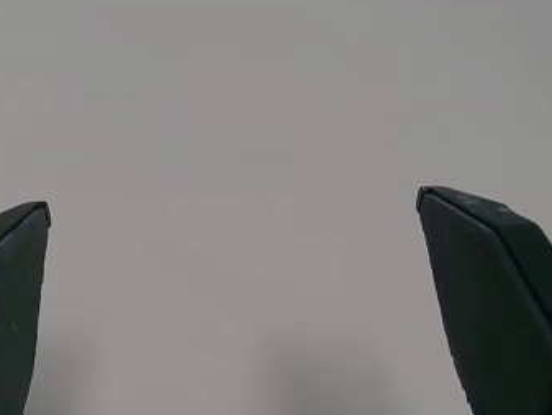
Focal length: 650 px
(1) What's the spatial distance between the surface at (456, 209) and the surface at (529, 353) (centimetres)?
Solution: Around 3.1 centimetres, point to point.
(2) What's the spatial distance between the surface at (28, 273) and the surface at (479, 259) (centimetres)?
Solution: Around 7.4 centimetres, point to point.
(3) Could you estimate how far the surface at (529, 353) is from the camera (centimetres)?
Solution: Looks like 8.9 centimetres.
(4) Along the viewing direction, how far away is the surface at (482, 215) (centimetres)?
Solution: Somewhere near 10.6 centimetres.
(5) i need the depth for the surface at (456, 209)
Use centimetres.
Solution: The camera is 11.3 centimetres from the surface at (456, 209).
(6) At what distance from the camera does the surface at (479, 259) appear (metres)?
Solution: Looks like 0.104 metres.
